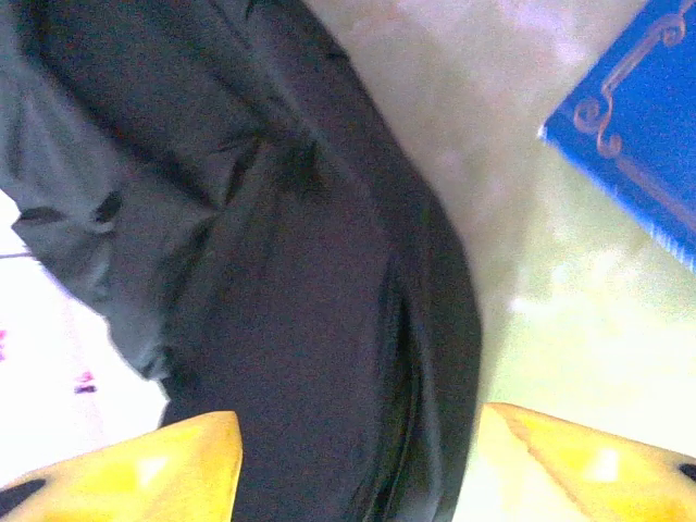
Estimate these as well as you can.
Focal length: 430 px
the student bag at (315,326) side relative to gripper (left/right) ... left
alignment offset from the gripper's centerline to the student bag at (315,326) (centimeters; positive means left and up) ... 1.9, -4.5
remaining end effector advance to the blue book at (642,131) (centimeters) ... 4.9
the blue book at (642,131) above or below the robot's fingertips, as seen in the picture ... above
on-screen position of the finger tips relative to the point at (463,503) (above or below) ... above
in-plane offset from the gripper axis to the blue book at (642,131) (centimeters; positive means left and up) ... -7.7, 5.7
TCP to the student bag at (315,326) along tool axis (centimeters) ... 10.8
